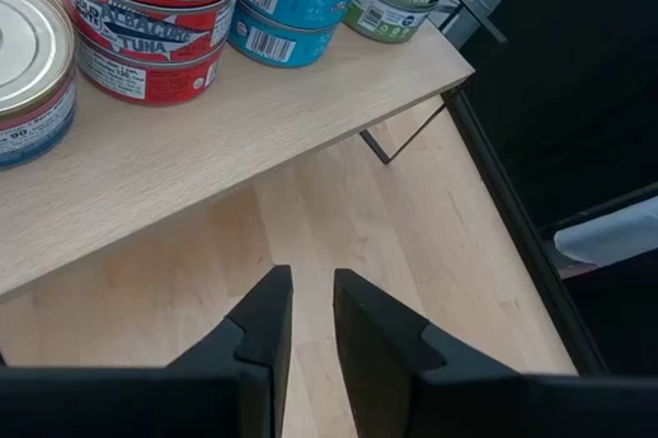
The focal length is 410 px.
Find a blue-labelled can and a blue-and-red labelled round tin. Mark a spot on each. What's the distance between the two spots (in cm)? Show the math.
Blue-labelled can: pixel (302, 4), depth ≈ 22.9 cm
Blue-and-red labelled round tin: pixel (153, 33), depth ≈ 18.3 cm
Gap in the image plane ≈ 7.9 cm
Depth gap = 22.9 − 18.3 = 4.6 cm
Distance = √(gap in the image plane² + depth gap²) = √(7.9² + 4.6²) = 9.1 cm
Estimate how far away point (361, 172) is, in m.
0.45
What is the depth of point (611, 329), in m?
1.14
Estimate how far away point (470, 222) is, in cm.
46.8
